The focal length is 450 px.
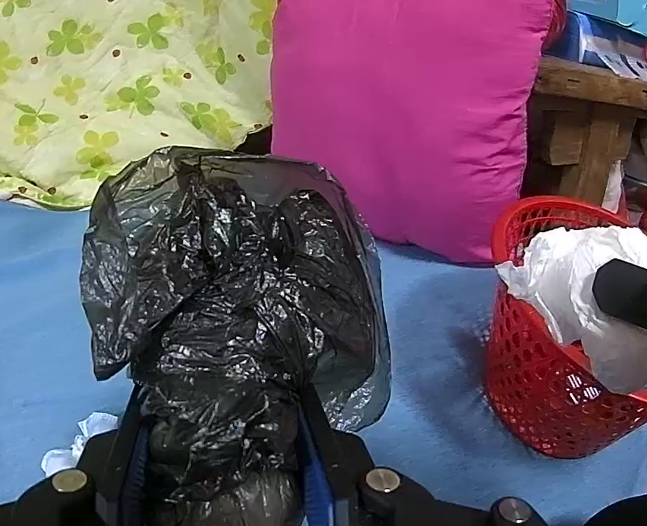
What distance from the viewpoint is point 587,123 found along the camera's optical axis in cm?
61.9

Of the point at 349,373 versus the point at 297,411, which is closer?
the point at 297,411

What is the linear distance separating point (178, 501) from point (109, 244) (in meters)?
0.062

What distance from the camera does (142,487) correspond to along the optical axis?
0.257 ft

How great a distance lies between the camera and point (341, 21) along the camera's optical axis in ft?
1.707

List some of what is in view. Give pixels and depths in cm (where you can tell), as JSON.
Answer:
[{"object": "wooden bench", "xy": [646, 101]}, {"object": "pink pillow", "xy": [411, 93], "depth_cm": 49.4}, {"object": "black plastic trash bag", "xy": [228, 292], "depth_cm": 10.2}, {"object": "white bag", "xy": [580, 284], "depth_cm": 19.2}]

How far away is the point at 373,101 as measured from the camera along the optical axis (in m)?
0.524

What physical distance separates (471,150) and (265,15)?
0.552 meters

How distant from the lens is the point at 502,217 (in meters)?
0.394

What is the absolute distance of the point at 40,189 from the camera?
0.775 meters

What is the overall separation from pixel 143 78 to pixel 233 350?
997mm

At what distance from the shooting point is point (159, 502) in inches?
3.27

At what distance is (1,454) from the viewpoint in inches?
12.08

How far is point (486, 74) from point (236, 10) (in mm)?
598

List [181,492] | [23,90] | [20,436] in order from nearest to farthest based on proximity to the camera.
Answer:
[181,492] → [20,436] → [23,90]

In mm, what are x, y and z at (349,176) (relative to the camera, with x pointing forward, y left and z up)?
(588, -36, 113)

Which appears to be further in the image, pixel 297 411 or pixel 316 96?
pixel 316 96

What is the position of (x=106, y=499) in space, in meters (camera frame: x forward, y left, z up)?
(0.064, 0.036, -0.042)
